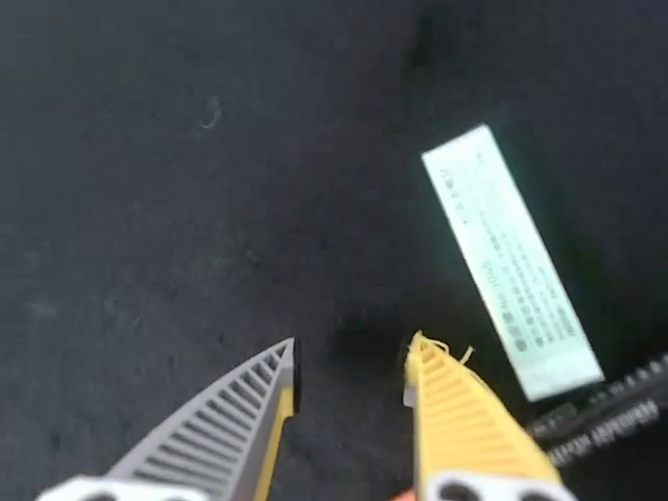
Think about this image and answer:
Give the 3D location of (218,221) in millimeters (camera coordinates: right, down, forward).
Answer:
(-34, -8, 153)

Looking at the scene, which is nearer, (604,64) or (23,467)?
(604,64)

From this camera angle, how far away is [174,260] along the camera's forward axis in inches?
6.25

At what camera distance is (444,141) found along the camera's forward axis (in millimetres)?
133

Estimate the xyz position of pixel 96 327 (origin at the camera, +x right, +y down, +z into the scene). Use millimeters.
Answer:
(-80, 29, 169)

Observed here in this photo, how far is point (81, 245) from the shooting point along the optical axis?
17.0 cm

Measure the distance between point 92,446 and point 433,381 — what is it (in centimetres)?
13.2

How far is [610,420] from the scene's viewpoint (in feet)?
0.39

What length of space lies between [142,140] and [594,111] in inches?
5.39

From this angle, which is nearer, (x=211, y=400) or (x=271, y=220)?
(x=211, y=400)

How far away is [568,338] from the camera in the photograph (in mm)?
125

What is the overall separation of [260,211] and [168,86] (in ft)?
0.17

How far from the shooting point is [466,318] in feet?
0.43

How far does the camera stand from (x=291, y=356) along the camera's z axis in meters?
0.12

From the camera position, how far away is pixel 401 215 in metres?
0.14

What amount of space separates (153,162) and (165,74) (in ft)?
0.10

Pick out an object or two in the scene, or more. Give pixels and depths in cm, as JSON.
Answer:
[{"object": "eraser", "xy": [507, 277], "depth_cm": 13.0}]
